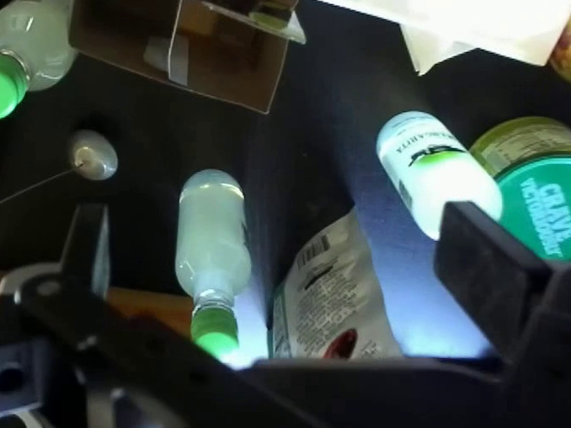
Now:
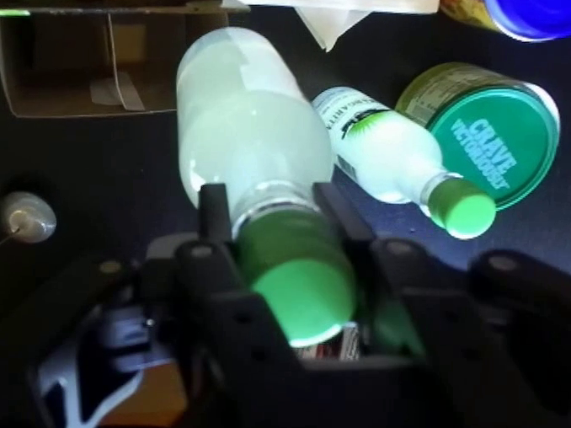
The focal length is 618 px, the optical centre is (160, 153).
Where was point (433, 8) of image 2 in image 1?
[541, 60]
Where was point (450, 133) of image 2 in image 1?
[518, 189]
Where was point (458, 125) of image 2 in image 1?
[529, 184]
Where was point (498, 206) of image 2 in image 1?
hidden
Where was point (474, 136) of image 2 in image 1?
[542, 198]
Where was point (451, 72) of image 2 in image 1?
[540, 127]
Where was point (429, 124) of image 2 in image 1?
[500, 174]
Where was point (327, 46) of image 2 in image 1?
[420, 70]
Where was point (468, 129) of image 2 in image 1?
[538, 190]
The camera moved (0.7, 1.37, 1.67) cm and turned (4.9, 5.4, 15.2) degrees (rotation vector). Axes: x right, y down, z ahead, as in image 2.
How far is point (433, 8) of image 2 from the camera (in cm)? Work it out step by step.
Match in image 1: (541, 60)
Lens distortion: small
Without the rotation = (541, 60) rotated by (-4.9, -5.4, -15.2) degrees = (433, 33)
Parallax in y = 33 - 8 = 25 px
Pixels from centre = 33 - 153 = -120 px
Depth = (focal length · move down - pixels from centre · move ahead) / parallax = (618 · 1.37 - (-120) · 1.67) / 25 = (846.66 - (-200.4)) / 25 = 1047.06 / 25 = 41.9 cm
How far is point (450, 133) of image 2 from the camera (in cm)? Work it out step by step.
Match in image 1: (518, 189)
Lens distortion: small
Without the rotation = (518, 189) rotated by (-4.9, -5.4, -15.2) degrees = (449, 155)
Parallax in y = 155 - 133 = 22 px
Pixels from centre = 155 - 153 = 2 px
Depth = (focal length · move down - pixels from centre · move ahead) / parallax = (618 · 1.37 - 2 · 1.67) / 22 = (846.66 - 3.34) / 22 = 843.32 / 22 = 38.3 cm
